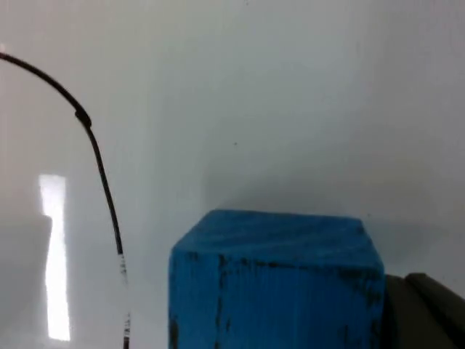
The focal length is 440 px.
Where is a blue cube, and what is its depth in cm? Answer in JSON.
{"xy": [276, 283], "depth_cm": 10.9}
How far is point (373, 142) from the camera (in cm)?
14.5
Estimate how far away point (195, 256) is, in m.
0.11
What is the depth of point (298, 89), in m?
0.15
